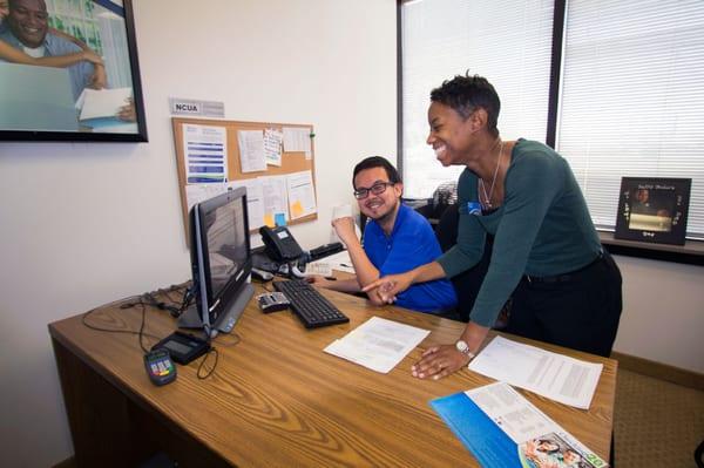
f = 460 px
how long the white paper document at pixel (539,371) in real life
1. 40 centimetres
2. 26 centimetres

2

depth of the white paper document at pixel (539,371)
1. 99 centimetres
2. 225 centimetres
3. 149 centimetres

1

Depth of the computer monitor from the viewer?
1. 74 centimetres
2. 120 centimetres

2

